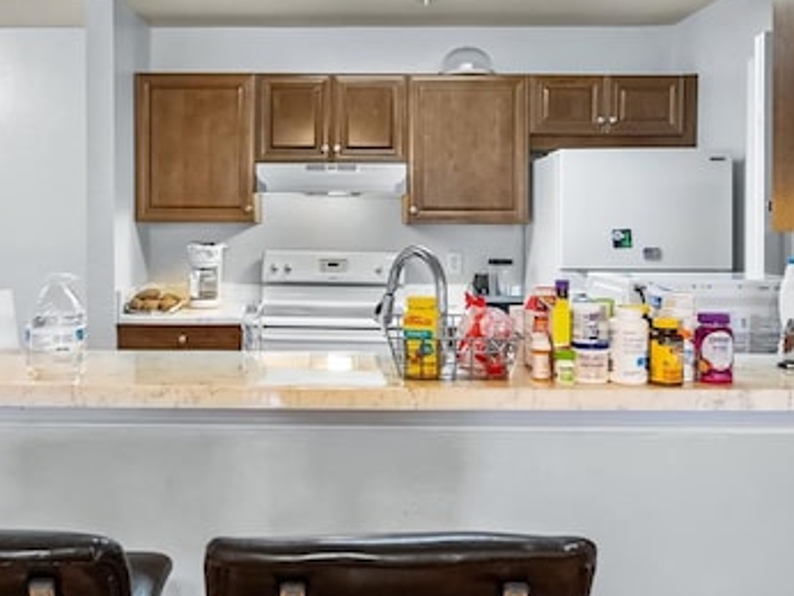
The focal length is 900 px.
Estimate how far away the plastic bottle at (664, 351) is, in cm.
179.3
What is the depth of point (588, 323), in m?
1.81
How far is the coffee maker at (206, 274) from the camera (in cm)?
477.0
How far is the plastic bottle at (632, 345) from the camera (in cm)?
180.8
